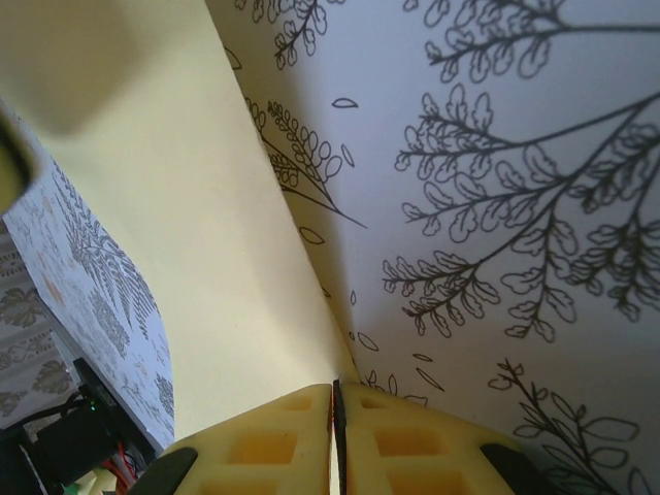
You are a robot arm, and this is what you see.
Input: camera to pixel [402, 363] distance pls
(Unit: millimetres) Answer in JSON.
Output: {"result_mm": 75}
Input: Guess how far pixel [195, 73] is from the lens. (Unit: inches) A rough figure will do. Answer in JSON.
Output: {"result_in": 3}
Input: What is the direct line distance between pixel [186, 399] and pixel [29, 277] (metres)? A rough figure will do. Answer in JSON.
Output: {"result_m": 0.59}
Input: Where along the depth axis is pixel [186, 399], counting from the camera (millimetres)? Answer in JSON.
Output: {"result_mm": 180}
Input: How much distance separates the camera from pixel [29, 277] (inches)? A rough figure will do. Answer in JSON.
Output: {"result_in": 24}
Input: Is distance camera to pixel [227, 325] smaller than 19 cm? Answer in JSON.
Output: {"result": true}
